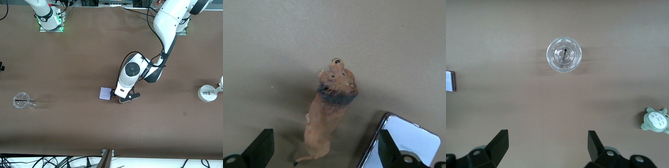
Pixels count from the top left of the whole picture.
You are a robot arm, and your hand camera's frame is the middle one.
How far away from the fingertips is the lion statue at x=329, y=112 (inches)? 0.9 inches.
